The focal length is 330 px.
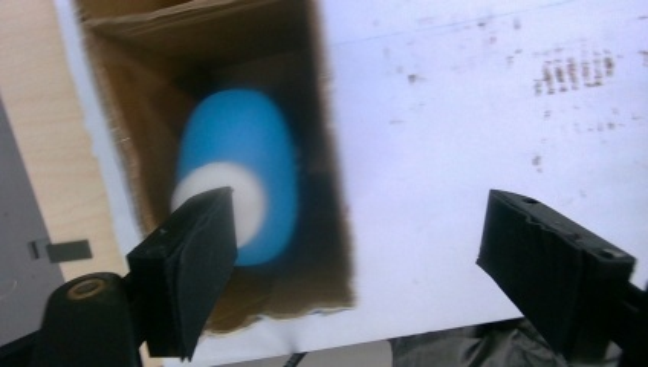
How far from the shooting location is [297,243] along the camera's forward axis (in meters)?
0.328

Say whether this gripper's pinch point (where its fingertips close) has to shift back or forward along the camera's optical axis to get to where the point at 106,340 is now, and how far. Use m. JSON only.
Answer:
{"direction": "back", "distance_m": 0.061}

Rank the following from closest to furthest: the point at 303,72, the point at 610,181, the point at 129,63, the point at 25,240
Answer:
the point at 129,63 < the point at 303,72 < the point at 610,181 < the point at 25,240

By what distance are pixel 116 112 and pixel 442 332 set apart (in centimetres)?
48.4

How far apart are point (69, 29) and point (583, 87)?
47.1 centimetres

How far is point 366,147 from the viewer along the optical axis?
311 mm

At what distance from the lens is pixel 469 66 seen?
0.981 feet

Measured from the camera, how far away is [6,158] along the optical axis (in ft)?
3.384

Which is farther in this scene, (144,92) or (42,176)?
(42,176)

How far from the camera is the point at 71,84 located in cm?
31.0

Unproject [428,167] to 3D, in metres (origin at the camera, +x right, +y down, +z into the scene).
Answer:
(0.099, -0.016, 0.315)

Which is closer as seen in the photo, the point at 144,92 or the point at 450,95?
the point at 144,92

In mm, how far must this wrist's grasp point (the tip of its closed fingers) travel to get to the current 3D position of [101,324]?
77

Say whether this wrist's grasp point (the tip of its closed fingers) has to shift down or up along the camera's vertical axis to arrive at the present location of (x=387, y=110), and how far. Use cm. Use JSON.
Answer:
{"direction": "up", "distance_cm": 7.5}

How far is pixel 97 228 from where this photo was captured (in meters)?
0.340

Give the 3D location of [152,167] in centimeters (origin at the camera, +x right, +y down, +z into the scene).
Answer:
(-8.8, -0.8, 16.8)

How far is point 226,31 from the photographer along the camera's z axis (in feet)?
0.626

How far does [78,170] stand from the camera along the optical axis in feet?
1.076

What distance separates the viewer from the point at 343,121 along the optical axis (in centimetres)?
30.6

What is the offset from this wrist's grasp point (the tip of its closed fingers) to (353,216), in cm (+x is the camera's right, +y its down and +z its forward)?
(1.9, 2.4, 20.9)

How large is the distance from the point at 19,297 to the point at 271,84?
1440 millimetres

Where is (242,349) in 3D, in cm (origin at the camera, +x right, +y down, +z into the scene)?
(-8.6, 17.4, 34.8)

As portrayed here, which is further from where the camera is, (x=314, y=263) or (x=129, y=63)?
(x=314, y=263)

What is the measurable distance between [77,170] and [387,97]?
31.2 centimetres

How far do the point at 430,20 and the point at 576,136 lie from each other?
0.584 ft

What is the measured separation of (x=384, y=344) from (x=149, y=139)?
31.2 cm

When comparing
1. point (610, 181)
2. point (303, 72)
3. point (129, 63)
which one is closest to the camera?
point (129, 63)
